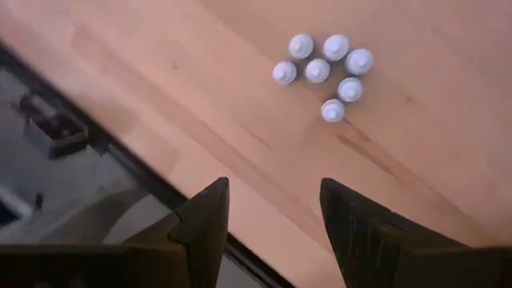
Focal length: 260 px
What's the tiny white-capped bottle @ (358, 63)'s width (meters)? roughly 0.018 m
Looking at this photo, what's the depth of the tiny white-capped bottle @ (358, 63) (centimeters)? roughly 17.5 cm
